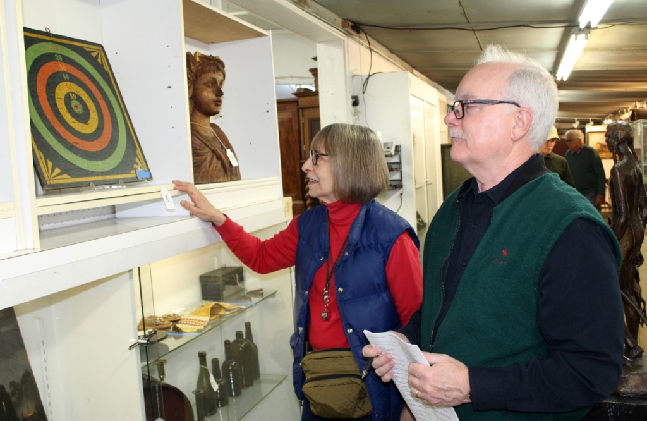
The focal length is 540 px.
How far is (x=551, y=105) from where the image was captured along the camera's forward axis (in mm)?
1314

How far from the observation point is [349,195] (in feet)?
6.36

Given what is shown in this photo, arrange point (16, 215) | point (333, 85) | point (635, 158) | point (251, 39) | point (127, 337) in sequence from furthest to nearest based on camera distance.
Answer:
point (333, 85), point (635, 158), point (251, 39), point (127, 337), point (16, 215)

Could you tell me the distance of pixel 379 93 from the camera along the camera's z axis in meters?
4.75

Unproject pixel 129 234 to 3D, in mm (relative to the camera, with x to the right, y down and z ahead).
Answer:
(-530, 65, 1479)

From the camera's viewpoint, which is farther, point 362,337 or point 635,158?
point 635,158

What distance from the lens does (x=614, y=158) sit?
116 inches

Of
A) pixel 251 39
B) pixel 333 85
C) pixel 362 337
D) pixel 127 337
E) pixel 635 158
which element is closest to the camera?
pixel 127 337

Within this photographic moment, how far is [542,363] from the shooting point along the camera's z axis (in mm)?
1128

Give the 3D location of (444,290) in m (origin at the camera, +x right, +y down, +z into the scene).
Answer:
(0.30, 0.20, 1.36)

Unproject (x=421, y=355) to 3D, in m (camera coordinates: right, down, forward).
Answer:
(0.21, 0.31, 1.16)

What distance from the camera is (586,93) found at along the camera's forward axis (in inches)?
428

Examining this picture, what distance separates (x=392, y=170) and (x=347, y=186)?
291cm

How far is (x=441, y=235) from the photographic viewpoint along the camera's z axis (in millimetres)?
1467

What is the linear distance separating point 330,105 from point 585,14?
2127 millimetres

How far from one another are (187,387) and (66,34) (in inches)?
50.7

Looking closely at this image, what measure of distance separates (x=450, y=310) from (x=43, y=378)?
120 centimetres

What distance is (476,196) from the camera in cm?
140

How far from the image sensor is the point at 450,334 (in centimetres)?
127

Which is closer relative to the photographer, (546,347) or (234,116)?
(546,347)

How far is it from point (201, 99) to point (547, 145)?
3.69m

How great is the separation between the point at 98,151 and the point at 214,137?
69cm

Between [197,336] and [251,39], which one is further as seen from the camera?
[251,39]
